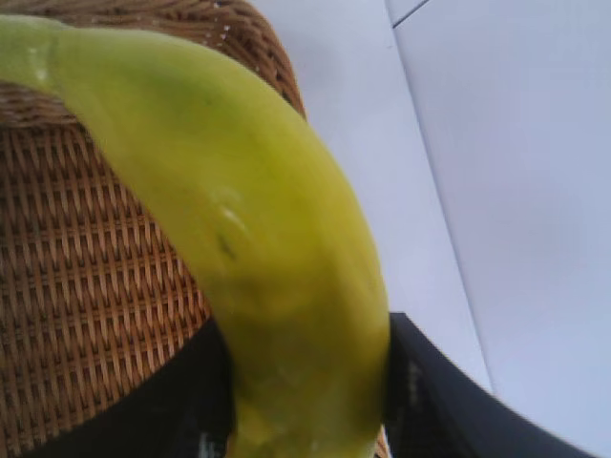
(1) Estimate the distance between the camera and point <293, 211>. Report lengths in centimetres. Digits only.
Solution: 8.4
(2) Distance of point <540, 262> from the lens? Report lengths in centimetres. Digits only.
Solution: 39.1
(3) camera distance: point <474, 17> less than point <50, 326>?
Solution: No.
